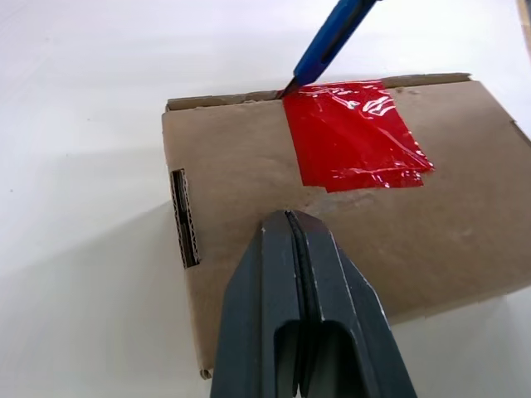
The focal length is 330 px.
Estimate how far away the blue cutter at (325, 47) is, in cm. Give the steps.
Physical size ≈ 1.0 cm
Opposite edges: (313, 38), (336, 55)
Size in pixels = √((336 - 313)² + (55 - 38)²) = 29 px
Depth = focal length × physical size / size in pixels = 330 × 1.0 / 29 = 11.4 cm
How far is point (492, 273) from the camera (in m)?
0.100
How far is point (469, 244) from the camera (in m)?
0.104
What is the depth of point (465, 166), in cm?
12.1
